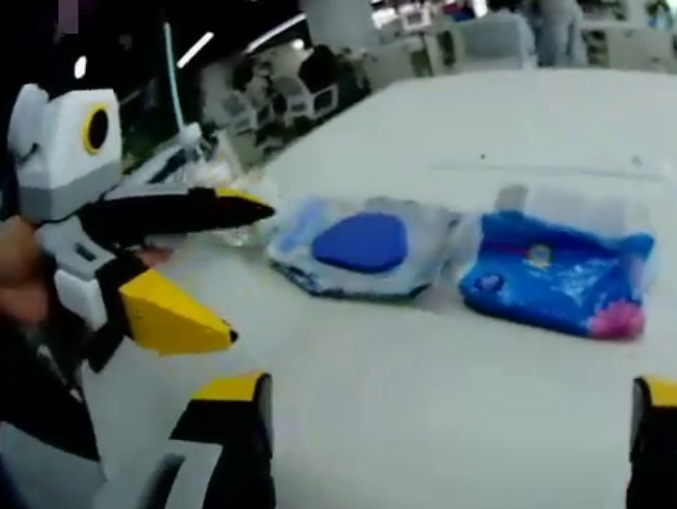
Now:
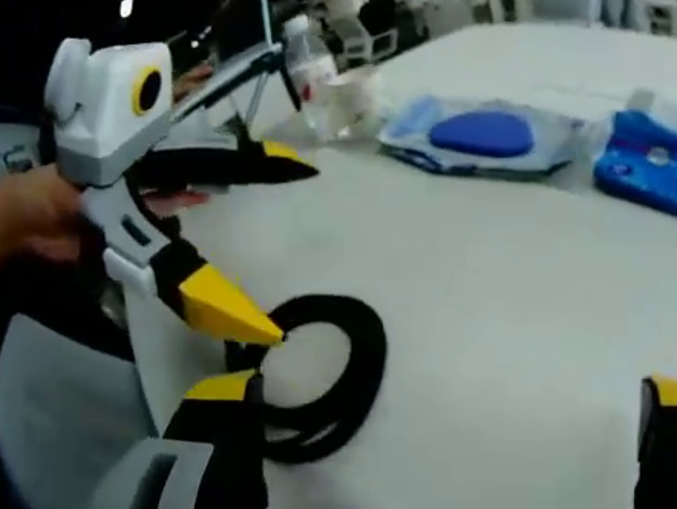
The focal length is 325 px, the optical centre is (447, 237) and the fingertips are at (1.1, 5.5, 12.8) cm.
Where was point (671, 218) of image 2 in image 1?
[553, 336]
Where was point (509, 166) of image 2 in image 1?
[375, 289]
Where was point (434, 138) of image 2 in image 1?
[315, 251]
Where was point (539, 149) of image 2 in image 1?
[410, 261]
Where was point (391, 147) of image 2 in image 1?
[278, 263]
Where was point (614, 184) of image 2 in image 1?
[483, 303]
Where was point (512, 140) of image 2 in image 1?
[386, 251]
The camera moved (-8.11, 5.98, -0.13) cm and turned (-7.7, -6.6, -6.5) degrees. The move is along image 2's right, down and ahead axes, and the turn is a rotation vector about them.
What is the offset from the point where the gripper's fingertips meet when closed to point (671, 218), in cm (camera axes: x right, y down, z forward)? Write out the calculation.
Match in image 1: (553, 336)
Lens distortion: too large to triangulate
Depth ≈ 19.8 cm
Right of the camera ≈ 16.5 cm
Down from the camera ≈ -1.4 cm
From the fingertips = (right, down, depth) - fingertips = (16.5, -1.4, 19.8) - (1.1, 5.5, 12.8) = (15.4, -6.9, 7.0) cm
If I closed now, would that point be between the fingertips? no
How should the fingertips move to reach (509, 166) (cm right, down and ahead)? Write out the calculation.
Match in image 1: (375, 289)
Lens distortion: small
Without the rotation = (375, 289) rotated by (7.7, 6.6, 6.5) degrees = (411, 238)
Parallax in x = 411 - 509 = -98 px
Pixels from centre = 411 - 447 = -36 px
Depth = (focal length · move right - pixels from centre · move ahead) / parallax = (325 · (-8.11) - (-36) · (-0.13)) / (-98) = (-2635.75 - 4.68) / (-98) = -2640.43 / (-98) = 26.9 cm
Right of the camera ≈ 5.3 cm
Down from the camera ≈ -6.0 cm
From the fingertips = (right, down, depth) - fingertips = (5.3, -6.0, 26.9) - (1.1, 5.5, 12.8) = (4.2, -11.5, 14.1) cm
If I closed now, would that point be between the fingertips? no
